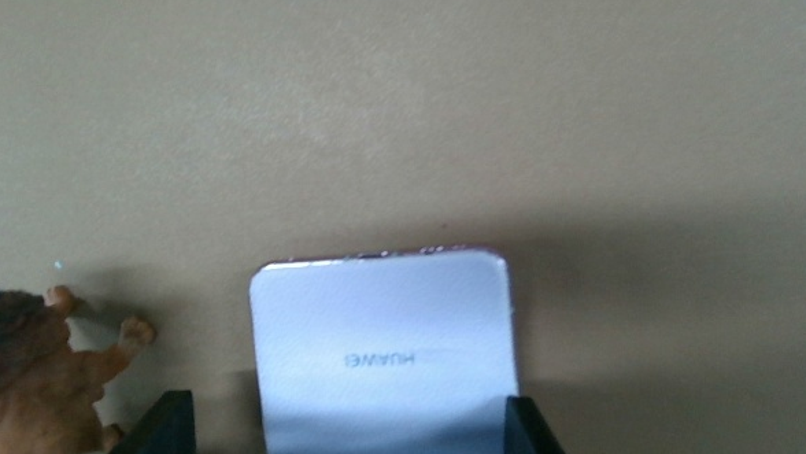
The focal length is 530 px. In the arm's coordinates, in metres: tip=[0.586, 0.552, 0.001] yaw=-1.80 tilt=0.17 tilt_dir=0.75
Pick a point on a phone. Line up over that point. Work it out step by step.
Phone: at (384, 350)
Going straight down, the gripper lands at: (355, 407)
Offset right in the image: about 0.011 m
Offset up in the image: about 0.022 m
Image right, in the arm's axes = (cos(yaw), sin(yaw)) = (cos(-1.80), sin(-1.80)) = (-0.227, -0.974)
Image up, in the arm's axes = (-sin(yaw), cos(yaw)) = (0.974, -0.227)
Move = offset right * image right + offset up * image up = 0.011 * (-0.227, -0.974) + 0.022 * (0.974, -0.227) = (0.019, -0.016) m
Target = tip + move = (0.586, 0.552) + (0.019, -0.016) = (0.605, 0.536) m
Length of the move = sqrt(0.019^2 + (-0.016)^2) = 0.025 m
Lined up before the move (within 0.02 m)? 0.025 >= 0.02, so no
